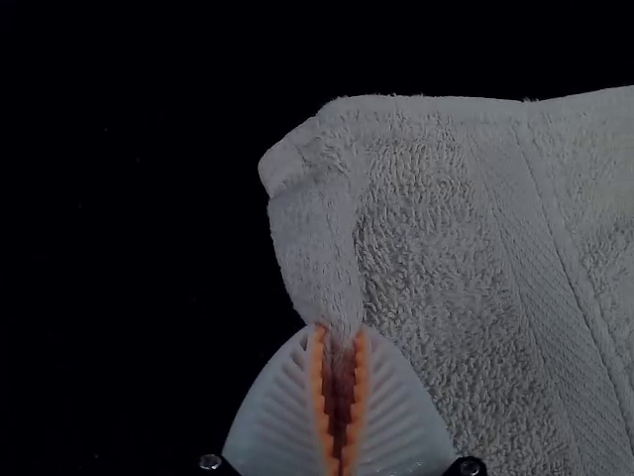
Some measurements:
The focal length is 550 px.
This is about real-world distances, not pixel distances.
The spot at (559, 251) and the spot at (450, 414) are 5.3 cm apart.
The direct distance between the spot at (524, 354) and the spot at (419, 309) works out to 3.0 cm.
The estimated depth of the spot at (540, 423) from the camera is 12.5 cm.
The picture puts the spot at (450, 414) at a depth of 12.7 cm.
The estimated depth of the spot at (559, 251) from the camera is 13.9 cm.
